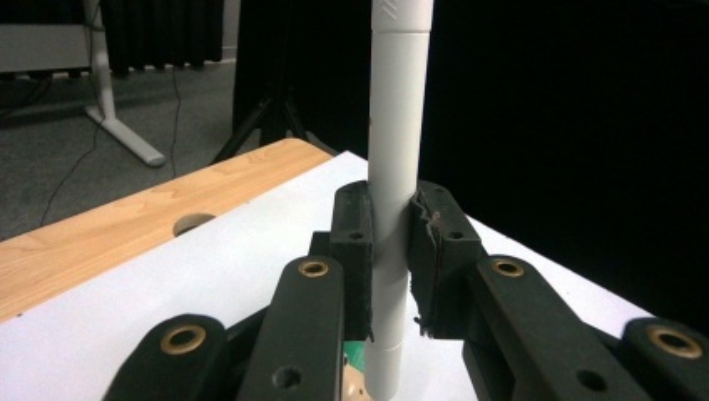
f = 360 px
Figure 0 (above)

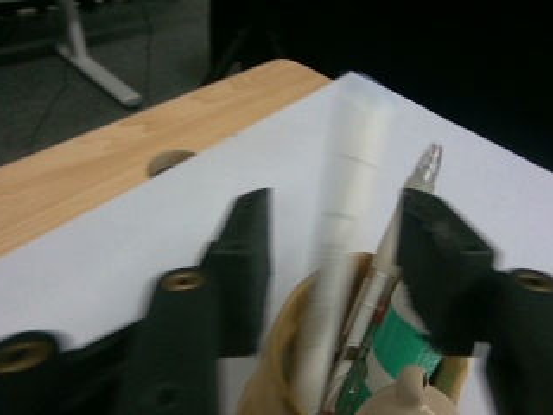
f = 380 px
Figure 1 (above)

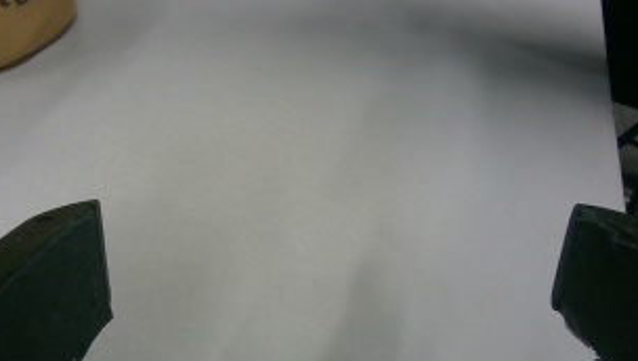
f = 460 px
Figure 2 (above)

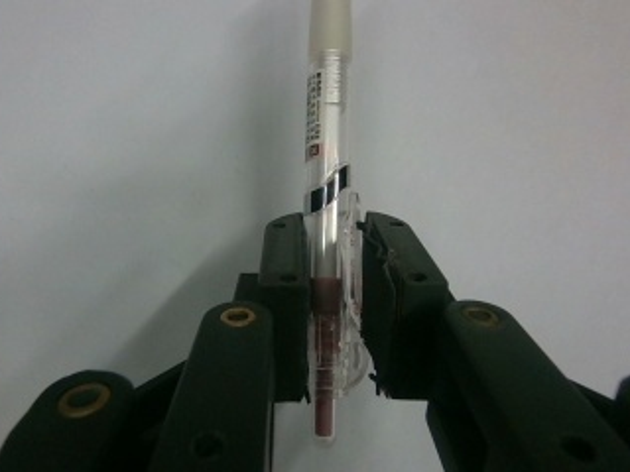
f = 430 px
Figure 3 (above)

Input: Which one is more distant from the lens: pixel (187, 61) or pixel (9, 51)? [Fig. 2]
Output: pixel (187, 61)
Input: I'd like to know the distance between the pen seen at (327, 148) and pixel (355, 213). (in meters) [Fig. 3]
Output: 0.015
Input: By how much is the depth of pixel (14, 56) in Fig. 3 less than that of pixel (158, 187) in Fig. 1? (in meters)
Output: 0.136
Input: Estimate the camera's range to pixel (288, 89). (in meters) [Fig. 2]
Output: 0.231
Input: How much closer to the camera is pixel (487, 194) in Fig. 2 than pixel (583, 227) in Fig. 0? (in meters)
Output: 0.482
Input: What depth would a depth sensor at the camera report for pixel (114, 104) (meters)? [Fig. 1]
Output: 1.399
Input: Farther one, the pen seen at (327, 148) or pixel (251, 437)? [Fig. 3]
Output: pen seen at (327, 148)
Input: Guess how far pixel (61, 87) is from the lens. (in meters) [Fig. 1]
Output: 1.423
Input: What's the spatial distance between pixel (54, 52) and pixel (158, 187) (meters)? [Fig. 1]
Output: 1.662
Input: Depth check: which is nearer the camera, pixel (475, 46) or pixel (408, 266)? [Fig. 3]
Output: pixel (408, 266)
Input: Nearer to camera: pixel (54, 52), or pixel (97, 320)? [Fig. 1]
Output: pixel (97, 320)
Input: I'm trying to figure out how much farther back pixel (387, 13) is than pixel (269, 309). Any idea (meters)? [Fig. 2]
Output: 0.150
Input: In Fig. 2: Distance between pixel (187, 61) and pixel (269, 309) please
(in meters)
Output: 0.138
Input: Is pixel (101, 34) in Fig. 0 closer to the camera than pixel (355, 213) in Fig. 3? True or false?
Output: false
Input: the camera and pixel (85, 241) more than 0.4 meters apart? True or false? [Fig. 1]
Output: false
